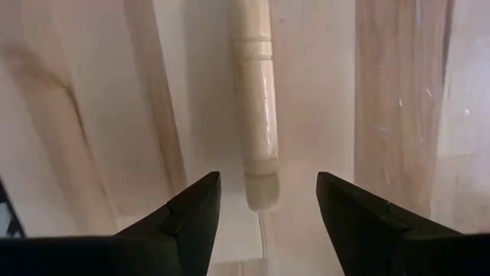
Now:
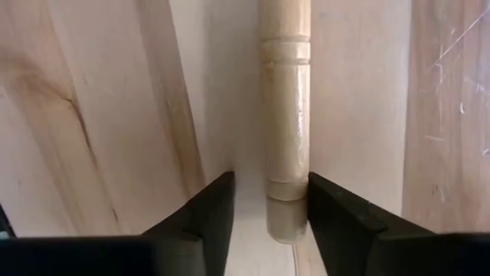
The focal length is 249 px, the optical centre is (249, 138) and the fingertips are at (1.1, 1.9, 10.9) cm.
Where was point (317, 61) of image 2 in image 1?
[279, 60]
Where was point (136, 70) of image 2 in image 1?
[125, 65]
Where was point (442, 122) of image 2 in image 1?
[385, 114]
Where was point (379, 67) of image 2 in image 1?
[330, 64]
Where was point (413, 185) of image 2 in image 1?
[363, 167]
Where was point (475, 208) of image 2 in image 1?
[416, 189]
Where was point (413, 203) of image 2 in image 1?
[363, 183]
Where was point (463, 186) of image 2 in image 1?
[405, 170]
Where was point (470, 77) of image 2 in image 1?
[406, 75]
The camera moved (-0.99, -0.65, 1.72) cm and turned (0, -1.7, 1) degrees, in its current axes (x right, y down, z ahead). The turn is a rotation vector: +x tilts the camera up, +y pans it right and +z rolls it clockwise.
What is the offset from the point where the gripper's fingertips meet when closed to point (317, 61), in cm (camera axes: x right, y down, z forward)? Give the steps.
Same point in image 1: (279, 60)
Lens distortion: small
With the camera's turn undone = (279, 60) rotated by (0, 1.7, -1) degrees = (285, 59)
Disparity in x = 285 − 317 = -32 px
Pixels from centre = 285 − 249 = 36 px
Depth = (focal length × move right − pixels from centre × move ahead) ÷ disparity = (249 × (-0.99) − 36 × 1.72) ÷ (-32) = (-246.51 − 61.92) ÷ (-32) = -308.43 ÷ (-32) = 9.6 cm
Right of the camera = (x − centre x) × depth ÷ focal length = (317 − 249) × 9.6 ÷ 249 = 2.6 cm
Down from the camera = (y − centre y) × depth ÷ focal length = (61 − 138) × 9.6 ÷ 249 = -3.0 cm
From the fingertips = (right, down, depth) − fingertips = (2.6, -3.0, 9.6) − (1.1, 1.9, 10.9) = (1.5, -4.9, -1.3) cm
Between the fingers? no
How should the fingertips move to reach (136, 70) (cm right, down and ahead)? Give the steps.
Same point in image 1: (125, 65)
Lens distortion: small
With the camera's turn undone = (125, 65) rotated by (0, 1.7, -1) degrees = (133, 68)
Disparity in x = 133 − 136 = -3 px, too small to triangulate
Estimated depth ≈ 9.2 cm
Right of the camera = (x − centre x) × depth ÷ focal length = (136 − 249) × 9.2 ÷ 249 = -4.2 cm
Down from the camera = (y − centre y) × depth ÷ focal length = (70 − 138) × 9.2 ÷ 249 = -2.5 cm
From the fingertips = (right, down, depth) − fingertips = (-4.2, -2.5, 9.2) − (1.1, 1.9, 10.9) = (-5.3, -4.4, -1.7) cm
Between the fingers? no
